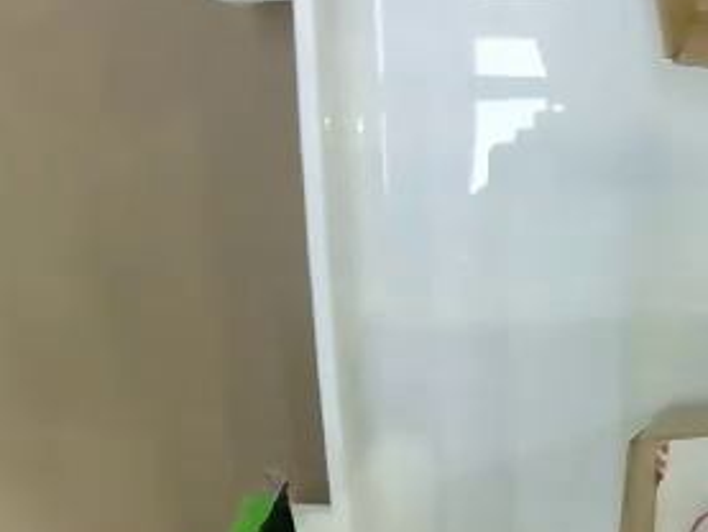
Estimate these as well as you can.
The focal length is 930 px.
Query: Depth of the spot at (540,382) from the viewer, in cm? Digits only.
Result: 18.3
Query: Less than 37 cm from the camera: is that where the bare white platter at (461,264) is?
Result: yes
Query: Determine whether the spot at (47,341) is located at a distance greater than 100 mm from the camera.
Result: yes
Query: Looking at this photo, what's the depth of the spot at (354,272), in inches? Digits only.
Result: 7.0
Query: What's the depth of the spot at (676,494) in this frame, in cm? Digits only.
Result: 18.2
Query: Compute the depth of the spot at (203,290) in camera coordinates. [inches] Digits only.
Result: 8.0
